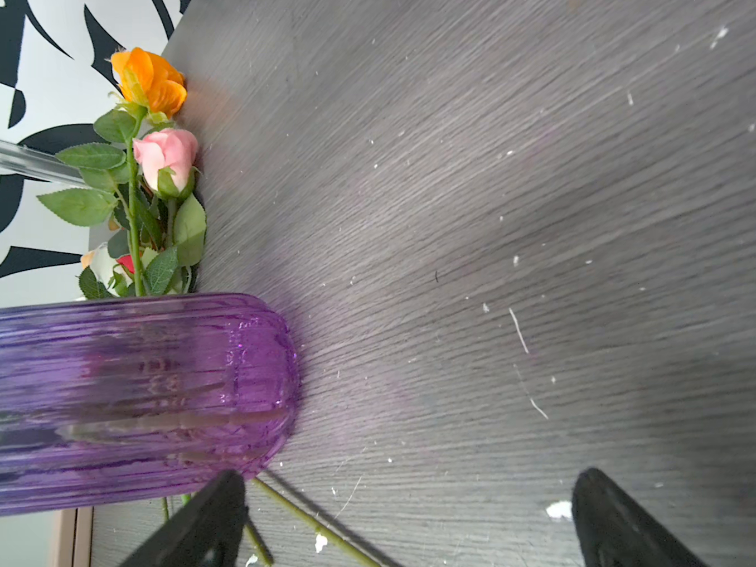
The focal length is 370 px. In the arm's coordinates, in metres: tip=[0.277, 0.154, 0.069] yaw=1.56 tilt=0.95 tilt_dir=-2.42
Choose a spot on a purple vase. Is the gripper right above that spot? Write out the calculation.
Purple vase: pixel (73, 405)
Spot straight below the gripper: (517, 443)
Error right in the picture: about -0.151 m
Error up in the picture: about 0.010 m
Picture right, in the arm's axes = (cos(yaw), sin(yaw)) = (cos(1.56), sin(1.56)) = (0.011, 1.000)
Picture up, in the arm's axes = (-sin(yaw), cos(yaw)) = (-1.000, 0.011)
Move = error right * picture right + error up * picture up = -0.151 * (0.011, 1.000) + 0.010 * (-1.000, 0.011) = (-0.012, -0.151) m
Goal = tip + move = (0.277, 0.154) + (-0.012, -0.151) = (0.265, 0.003) m
Length of the move = sqrt((-0.012)^2 + (-0.151)^2) = 0.151 m
Lined up (within 0.02 m)? 0.151 >= 0.02, so no
